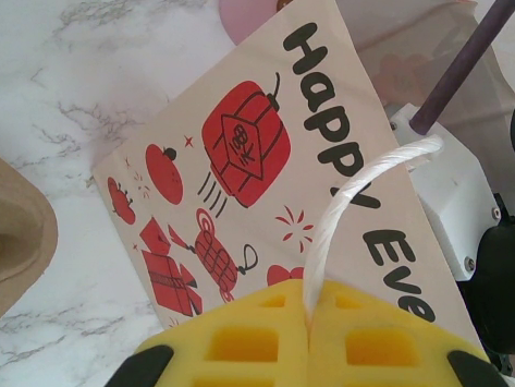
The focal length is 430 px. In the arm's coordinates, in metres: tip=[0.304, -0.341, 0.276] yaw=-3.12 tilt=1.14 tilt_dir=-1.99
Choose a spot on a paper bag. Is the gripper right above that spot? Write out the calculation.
Paper bag: at (217, 194)
Going straight down, the gripper lands at: (30, 343)
Offset right in the image ≈ 0.032 m
Offset up in the image ≈ 0.065 m
Image right, in the arm's axes = (cos(yaw), sin(yaw)) = (cos(-3.12), sin(-3.12)) = (-1.000, -0.022)
Image up, in the arm's axes = (-sin(yaw), cos(yaw)) = (0.022, -1.000)
Move = offset right * image right + offset up * image up = 0.032 * (-1.000, -0.022) + 0.065 * (0.022, -1.000) = (-0.031, -0.066) m
Goal = tip + move = (0.304, -0.341) + (-0.031, -0.066) = (0.273, -0.407) m
Distance to move = sqrt((-0.031)^2 + (-0.066)^2) = 0.073 m
Lined up (within 0.02 m)? 0.073 >= 0.02, so no
